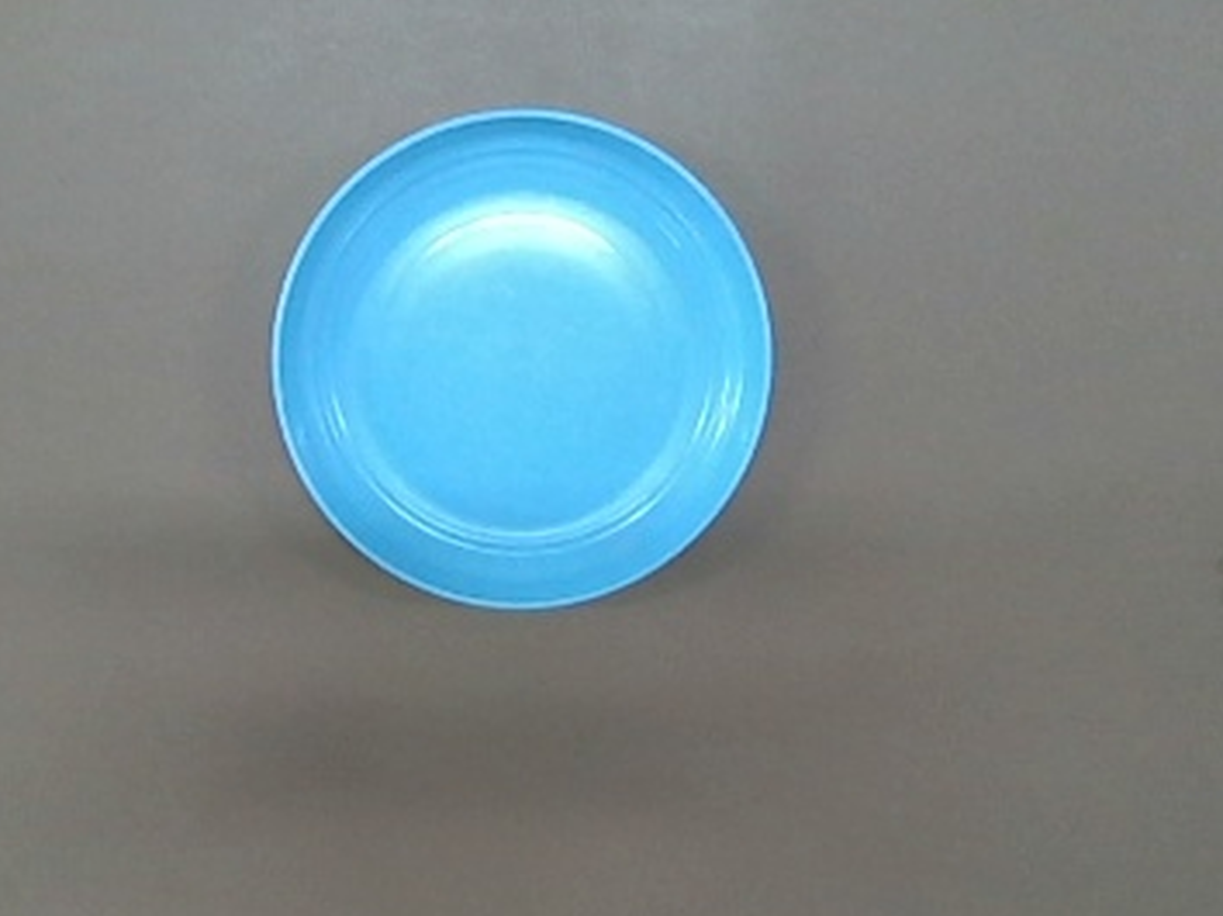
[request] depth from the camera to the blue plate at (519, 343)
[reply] 0.543 metres
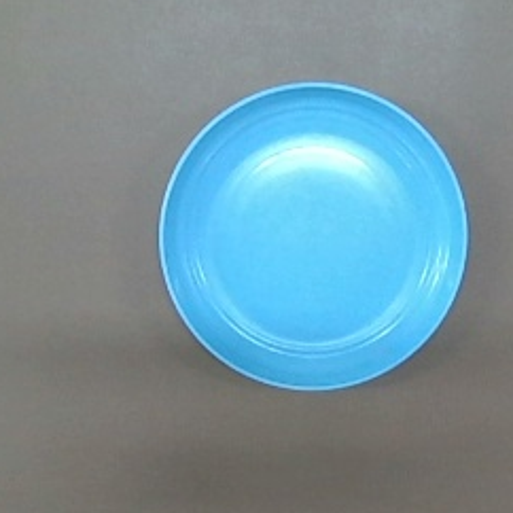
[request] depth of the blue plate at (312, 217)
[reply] 0.539 metres
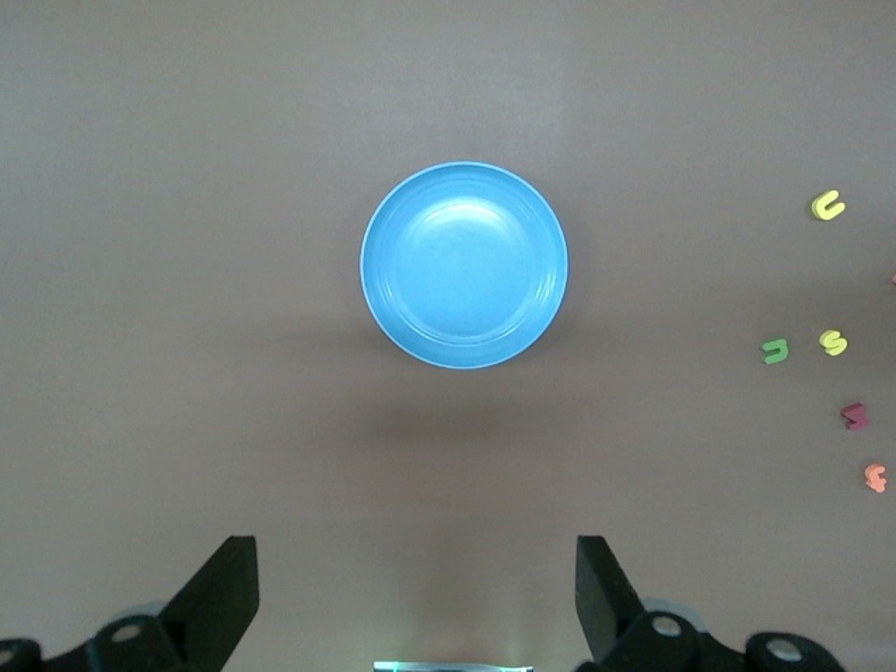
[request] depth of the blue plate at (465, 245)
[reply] 0.527 metres
